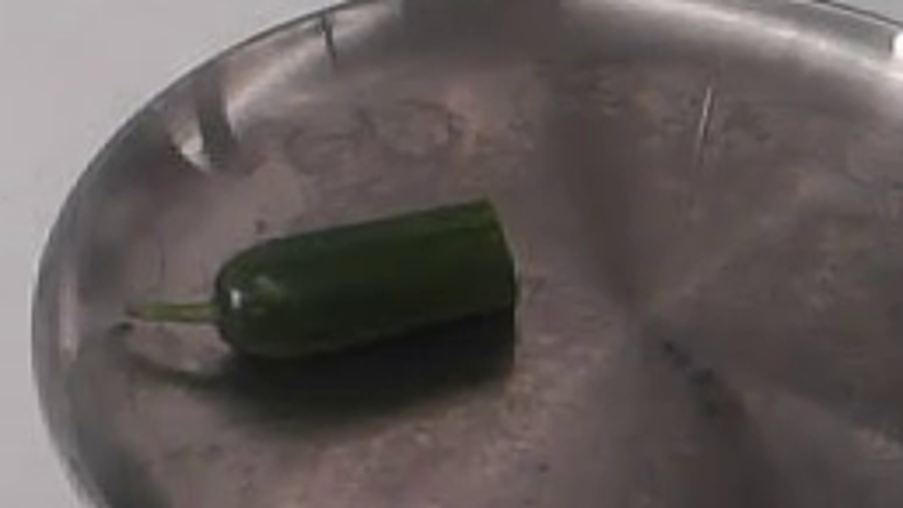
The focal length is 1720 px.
<question>how long is the green vegetable at column 316, row 292
A: 1.9 in
B: 1.3 in
C: 2.8 in</question>
<answer>C</answer>
<question>For a two-finger grasp, how wide is the green vegetable at column 316, row 292 in inches?</question>
<answer>1.0 in.</answer>
